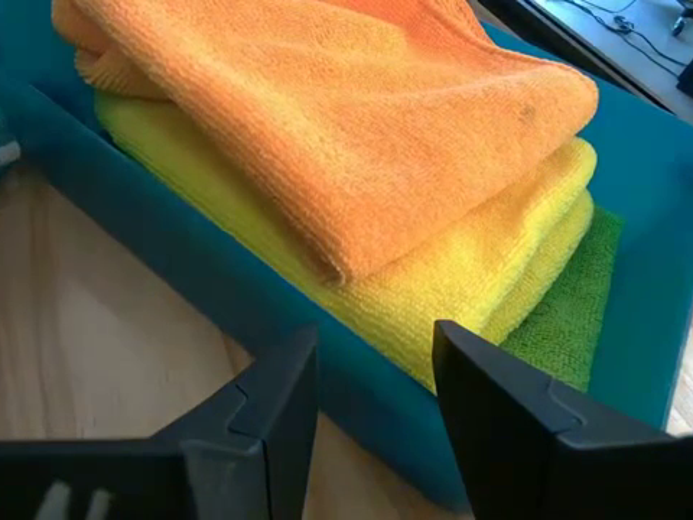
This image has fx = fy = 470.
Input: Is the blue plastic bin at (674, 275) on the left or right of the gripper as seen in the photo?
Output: right
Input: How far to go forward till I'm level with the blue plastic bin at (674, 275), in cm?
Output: about 5.7 centimetres
